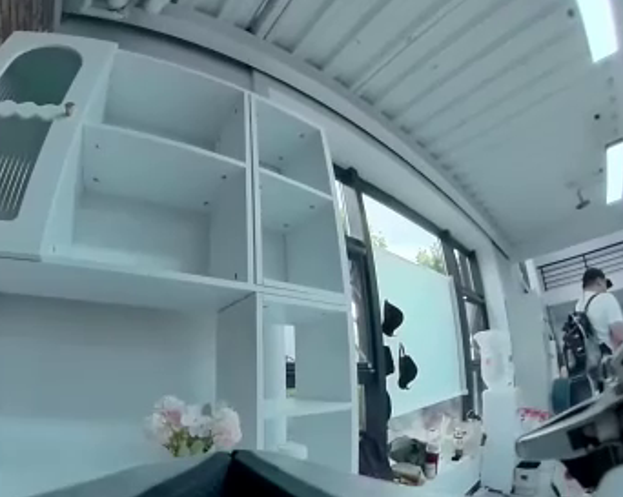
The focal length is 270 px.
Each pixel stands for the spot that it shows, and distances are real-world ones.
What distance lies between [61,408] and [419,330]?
2.464m

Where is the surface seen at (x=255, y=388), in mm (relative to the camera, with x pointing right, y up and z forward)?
(-98, -267, 472)

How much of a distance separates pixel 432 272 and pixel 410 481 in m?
1.970

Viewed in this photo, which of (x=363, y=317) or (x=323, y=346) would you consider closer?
(x=323, y=346)

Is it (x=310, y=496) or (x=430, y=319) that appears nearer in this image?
(x=310, y=496)

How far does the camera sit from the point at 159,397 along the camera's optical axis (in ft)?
1.880

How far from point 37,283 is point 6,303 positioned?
20.3 centimetres

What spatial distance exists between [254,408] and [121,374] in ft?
1.258

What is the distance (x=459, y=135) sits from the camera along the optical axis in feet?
7.980

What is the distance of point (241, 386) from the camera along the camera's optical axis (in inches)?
20.28

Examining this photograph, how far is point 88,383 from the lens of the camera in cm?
46.9

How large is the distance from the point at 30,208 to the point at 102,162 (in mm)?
278

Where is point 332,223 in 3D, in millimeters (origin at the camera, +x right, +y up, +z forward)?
(61, 74, 835)

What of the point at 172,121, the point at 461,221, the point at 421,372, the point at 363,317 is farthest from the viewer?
the point at 461,221

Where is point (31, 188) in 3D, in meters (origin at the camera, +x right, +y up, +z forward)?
(-0.451, 0.137, 0.323)

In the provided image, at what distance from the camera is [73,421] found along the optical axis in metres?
0.405

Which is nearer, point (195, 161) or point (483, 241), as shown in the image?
point (195, 161)

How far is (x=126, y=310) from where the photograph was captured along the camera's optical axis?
0.606 m

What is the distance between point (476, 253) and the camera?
3.939m

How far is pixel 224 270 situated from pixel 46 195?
0.421m

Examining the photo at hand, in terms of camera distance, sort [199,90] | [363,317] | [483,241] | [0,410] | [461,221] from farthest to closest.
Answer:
1. [483,241]
2. [461,221]
3. [363,317]
4. [199,90]
5. [0,410]

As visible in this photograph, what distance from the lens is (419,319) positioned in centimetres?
236.1

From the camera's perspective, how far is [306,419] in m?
0.701
